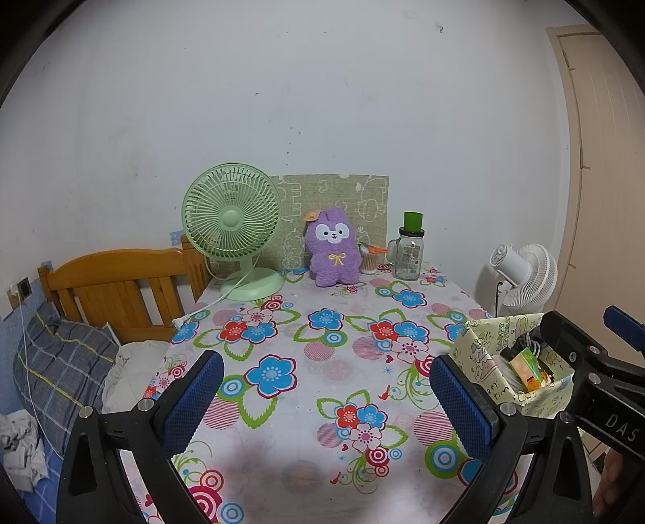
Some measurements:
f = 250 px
Q: how much behind the surface at column 248, row 304 is the surface at column 314, row 231
Give it in centimeters.
A: ~8.8 centimeters.
Q: how much behind the surface at column 348, row 362 is the surface at column 519, row 171
Give it in centimeters.
A: ~31.3 centimeters.
Q: Which is farther out, the surface at column 279, row 286 or the surface at column 248, row 437?
A: The surface at column 279, row 286.
Q: Straight-line distance, the surface at column 248, row 437 to the surface at column 279, row 286? Give it in centimeters.
A: ~42.7 centimeters.
Q: I need to know if the surface at column 320, row 150 is closer than 160 centimeters to the camera. True or false?
A: True.
